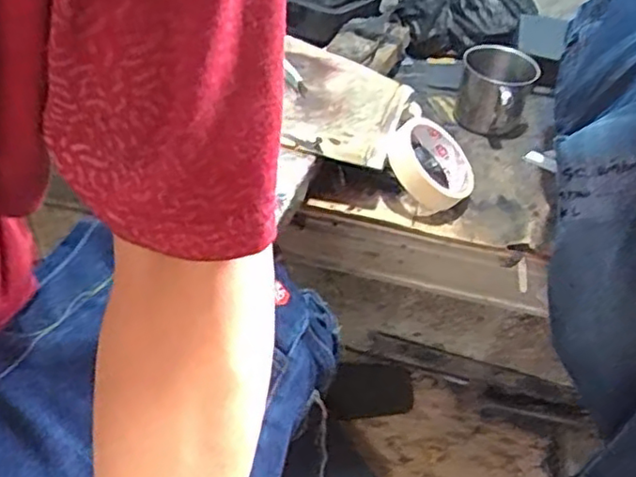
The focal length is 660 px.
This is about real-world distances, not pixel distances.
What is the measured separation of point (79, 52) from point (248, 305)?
0.13 metres

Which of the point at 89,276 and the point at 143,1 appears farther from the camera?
the point at 89,276

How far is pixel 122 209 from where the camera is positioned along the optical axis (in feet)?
0.96

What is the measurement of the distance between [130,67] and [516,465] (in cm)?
133.0

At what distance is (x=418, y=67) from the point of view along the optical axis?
0.86 m

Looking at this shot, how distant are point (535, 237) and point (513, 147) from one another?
15.2 centimetres

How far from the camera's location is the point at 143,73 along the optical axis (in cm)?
24.4

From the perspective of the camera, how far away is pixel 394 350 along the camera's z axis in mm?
1470

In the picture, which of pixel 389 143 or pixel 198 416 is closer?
pixel 198 416

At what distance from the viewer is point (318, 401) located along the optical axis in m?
0.47

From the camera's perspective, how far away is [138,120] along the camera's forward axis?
0.26 m

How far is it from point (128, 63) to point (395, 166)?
39.3 centimetres

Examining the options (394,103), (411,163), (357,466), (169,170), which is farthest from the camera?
(357,466)

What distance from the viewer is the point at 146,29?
23.4 centimetres

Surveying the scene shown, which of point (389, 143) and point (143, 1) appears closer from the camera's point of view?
point (143, 1)

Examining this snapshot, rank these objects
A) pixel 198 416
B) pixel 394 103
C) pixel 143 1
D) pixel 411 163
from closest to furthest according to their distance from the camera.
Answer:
pixel 143 1, pixel 198 416, pixel 411 163, pixel 394 103

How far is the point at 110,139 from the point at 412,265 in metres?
0.44

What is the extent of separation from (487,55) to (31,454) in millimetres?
587

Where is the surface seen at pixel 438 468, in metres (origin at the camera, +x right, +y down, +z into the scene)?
(0.252, 0.481, 1.376)

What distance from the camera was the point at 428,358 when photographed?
57.35 inches

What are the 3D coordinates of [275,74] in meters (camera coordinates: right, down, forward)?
(-0.016, -0.063, 0.256)

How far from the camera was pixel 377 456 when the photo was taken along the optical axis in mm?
1345

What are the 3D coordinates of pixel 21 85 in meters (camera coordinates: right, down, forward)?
(-0.114, -0.059, 0.261)
